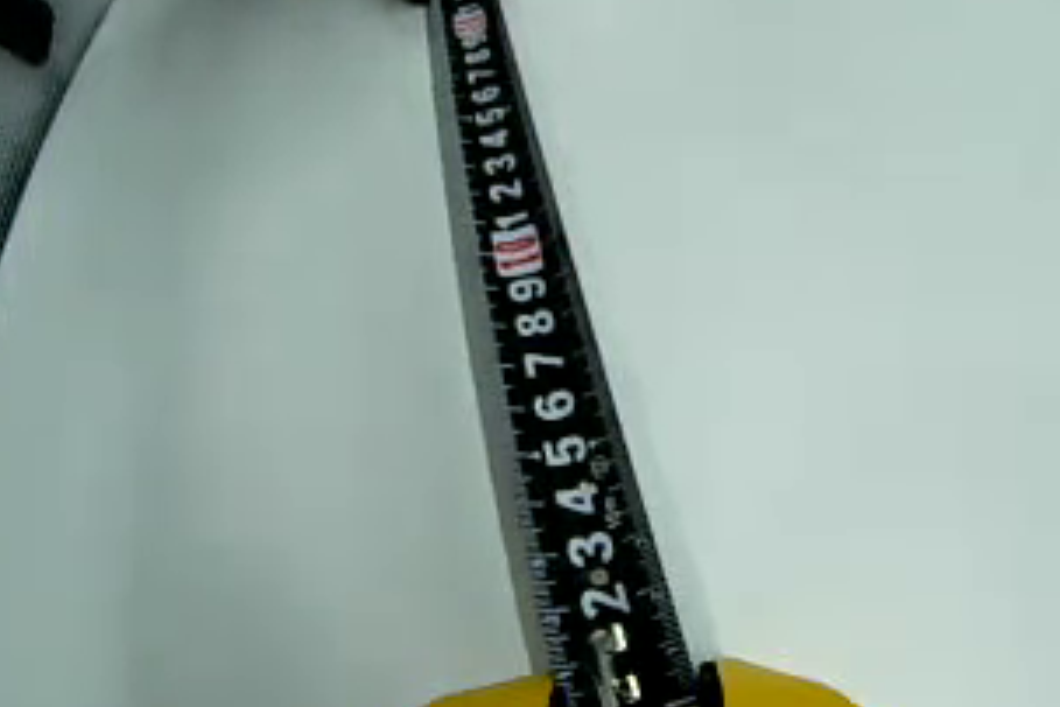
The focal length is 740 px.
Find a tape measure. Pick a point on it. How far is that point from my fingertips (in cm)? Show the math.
Where the fingertips would meet: pixel (657, 644), depth ≈ 12.5 cm
Tape measure: pixel (613, 642), depth ≈ 11.7 cm
Ahead = object depth - fingertip depth = 11.7 - 12.5 = -0.8 cm
Right of the fingertips ≈ -0.8 cm
Down from the fingertips ≈ -0.5 cm
Total distance = √(ahead² + right² + down²) = √((-0.8)² + (-0.8)² + (-0.5)²) = 1.2 cm
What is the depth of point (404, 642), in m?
0.131
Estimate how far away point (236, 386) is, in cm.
16.4
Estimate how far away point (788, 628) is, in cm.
13.1
